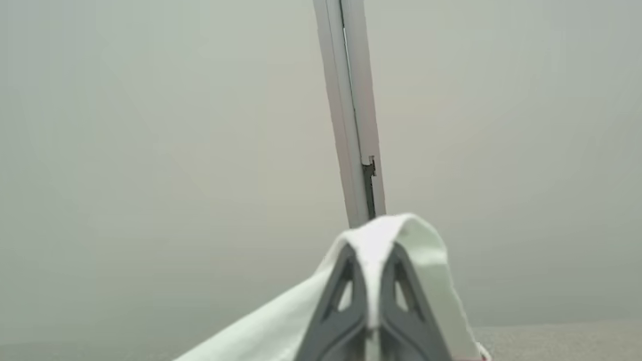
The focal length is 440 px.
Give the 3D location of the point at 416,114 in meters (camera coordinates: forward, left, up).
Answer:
(0.659, -0.145, 0.100)

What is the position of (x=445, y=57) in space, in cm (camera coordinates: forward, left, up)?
(62.5, -17.8, 17.6)

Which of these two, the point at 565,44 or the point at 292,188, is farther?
the point at 292,188

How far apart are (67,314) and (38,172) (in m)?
0.323

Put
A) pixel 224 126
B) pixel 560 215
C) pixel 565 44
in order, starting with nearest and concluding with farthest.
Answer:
pixel 565 44
pixel 560 215
pixel 224 126

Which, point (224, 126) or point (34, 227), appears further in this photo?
point (34, 227)

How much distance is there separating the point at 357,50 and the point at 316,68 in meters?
0.066

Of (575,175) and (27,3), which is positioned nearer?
(575,175)

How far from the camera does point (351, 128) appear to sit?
2.282ft

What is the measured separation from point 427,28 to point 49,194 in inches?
28.95

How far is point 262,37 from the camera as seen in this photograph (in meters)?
0.685

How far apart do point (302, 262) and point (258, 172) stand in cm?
17.7

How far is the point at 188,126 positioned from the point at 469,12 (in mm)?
466

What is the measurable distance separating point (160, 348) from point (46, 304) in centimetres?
56.6

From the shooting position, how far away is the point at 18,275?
3.149ft

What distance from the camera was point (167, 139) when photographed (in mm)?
773

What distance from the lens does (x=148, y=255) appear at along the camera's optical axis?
859mm

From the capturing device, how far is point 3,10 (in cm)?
77.2

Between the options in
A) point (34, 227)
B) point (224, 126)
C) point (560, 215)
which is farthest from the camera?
point (34, 227)

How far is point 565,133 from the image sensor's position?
610 mm

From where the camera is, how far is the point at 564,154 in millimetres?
618

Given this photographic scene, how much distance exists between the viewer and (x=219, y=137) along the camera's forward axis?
2.458 ft

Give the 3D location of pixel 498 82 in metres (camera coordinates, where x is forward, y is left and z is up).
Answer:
(0.615, -0.254, 0.142)
